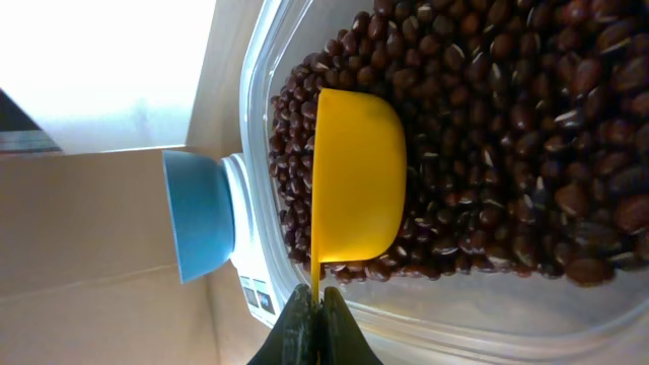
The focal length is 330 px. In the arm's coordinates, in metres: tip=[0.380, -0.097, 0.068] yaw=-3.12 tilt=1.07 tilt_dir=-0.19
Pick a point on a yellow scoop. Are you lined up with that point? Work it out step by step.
Yellow scoop: at (359, 158)
Spot straight below the gripper: (401, 276)
Gap right in the image: about -0.008 m
Gap up in the image: about 0.039 m
Image right, in the arm's axes = (cos(yaw), sin(yaw)) = (cos(-3.12), sin(-3.12)) = (-1.000, -0.022)
Image up, in the arm's axes = (-sin(yaw), cos(yaw)) = (0.022, -1.000)
Move = gap right * image right + gap up * image up = -0.008 * (-1.000, -0.022) + 0.039 * (0.022, -1.000) = (0.009, -0.039) m
New position = tip + move = (0.380, -0.097) + (0.009, -0.039) = (0.389, -0.136) m
Length of the move = sqrt(0.009^2 + (-0.039)^2) = 0.040 m
Lined up (within 0.02 m)? 0.040 >= 0.02, so no
